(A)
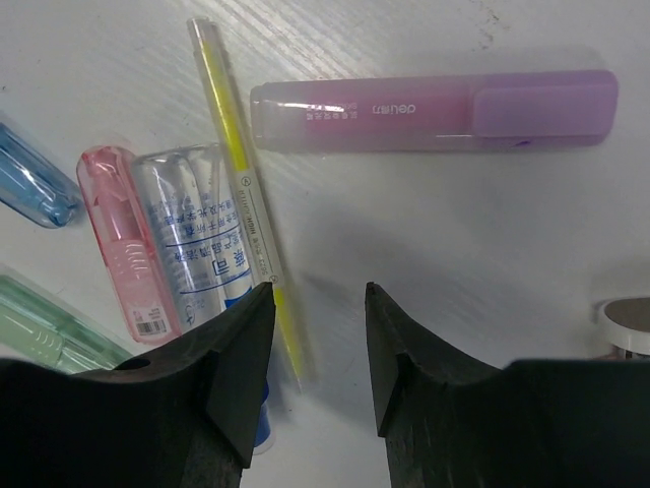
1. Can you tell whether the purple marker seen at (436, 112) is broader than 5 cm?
No.
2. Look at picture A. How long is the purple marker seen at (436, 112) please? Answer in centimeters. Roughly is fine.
12 cm.
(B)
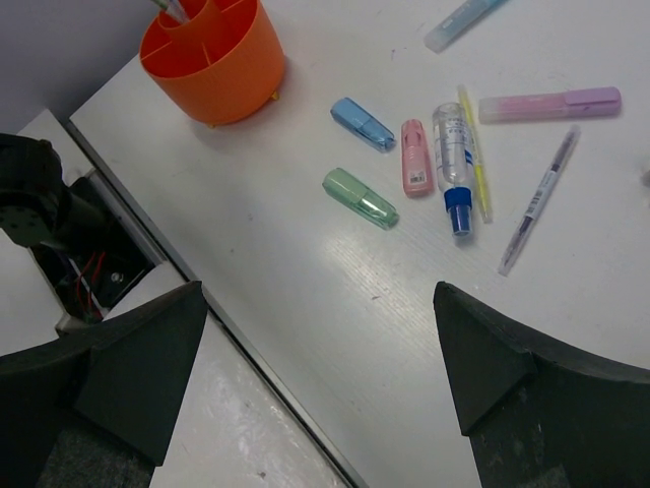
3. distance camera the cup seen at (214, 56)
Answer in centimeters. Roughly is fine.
43 cm.
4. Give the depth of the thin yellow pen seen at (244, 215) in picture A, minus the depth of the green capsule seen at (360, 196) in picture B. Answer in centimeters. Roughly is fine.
-23 cm.
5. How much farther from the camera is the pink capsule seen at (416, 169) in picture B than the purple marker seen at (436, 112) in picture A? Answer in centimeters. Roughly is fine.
24 cm.
